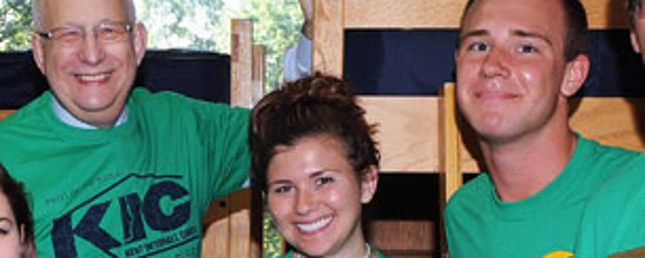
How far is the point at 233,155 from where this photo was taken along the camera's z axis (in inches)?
95.4

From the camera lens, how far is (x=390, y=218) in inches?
177

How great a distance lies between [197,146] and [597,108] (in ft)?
2.89

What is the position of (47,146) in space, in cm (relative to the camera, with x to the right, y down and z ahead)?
(-57, 4, 213)

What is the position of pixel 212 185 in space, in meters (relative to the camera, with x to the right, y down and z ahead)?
(-0.25, 0.13, 2.36)

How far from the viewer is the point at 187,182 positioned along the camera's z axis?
7.39 feet

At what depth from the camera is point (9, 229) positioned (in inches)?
72.3

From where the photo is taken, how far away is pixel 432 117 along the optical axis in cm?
247

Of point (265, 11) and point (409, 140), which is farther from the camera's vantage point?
point (265, 11)

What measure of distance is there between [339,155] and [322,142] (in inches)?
1.6

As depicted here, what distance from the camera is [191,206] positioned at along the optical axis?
2247 millimetres

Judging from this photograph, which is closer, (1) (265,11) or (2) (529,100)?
(2) (529,100)

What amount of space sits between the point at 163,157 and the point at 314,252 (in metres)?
0.45

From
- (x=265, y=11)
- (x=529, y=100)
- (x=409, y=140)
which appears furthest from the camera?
(x=265, y=11)

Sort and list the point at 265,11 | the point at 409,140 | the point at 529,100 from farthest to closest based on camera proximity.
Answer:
the point at 265,11, the point at 409,140, the point at 529,100

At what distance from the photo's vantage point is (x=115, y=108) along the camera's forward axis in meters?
2.14

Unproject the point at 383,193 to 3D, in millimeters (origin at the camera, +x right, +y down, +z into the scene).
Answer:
(246, 270, 4429)

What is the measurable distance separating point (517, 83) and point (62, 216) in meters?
0.92

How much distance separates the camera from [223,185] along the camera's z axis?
241 centimetres

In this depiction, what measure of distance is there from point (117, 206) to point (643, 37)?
111cm

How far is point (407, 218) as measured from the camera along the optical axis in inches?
177

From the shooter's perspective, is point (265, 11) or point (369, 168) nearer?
point (369, 168)

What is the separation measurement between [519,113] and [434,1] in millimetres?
540
